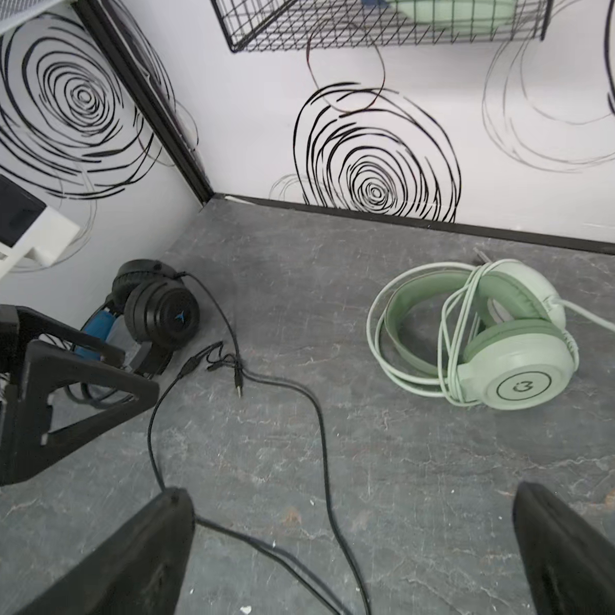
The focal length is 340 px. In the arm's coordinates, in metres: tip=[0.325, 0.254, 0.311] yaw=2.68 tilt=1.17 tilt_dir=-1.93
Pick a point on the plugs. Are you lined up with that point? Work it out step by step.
Plugs: at (238, 391)
Spot straight below the gripper: (417, 576)
Error right in the image ≈ -0.220 m
Error up in the image ≈ 0.197 m
Image right, in the arm's axes = (cos(yaw), sin(yaw)) = (cos(2.68), sin(2.68)) = (-0.895, 0.445)
Image up, in the arm's axes = (-sin(yaw), cos(yaw)) = (-0.445, -0.895)
Move = error right × image right + error up × image up = -0.220 × (-0.895, 0.445) + 0.197 × (-0.445, -0.895) = (0.109, -0.274) m
New position = tip + move = (0.325, 0.254) + (0.109, -0.274) = (0.434, -0.020) m
Distance to move = √(0.109² + (-0.274)²) = 0.295 m
Lined up (within 0.02 m)? 0.295 ≥ 0.02, so no
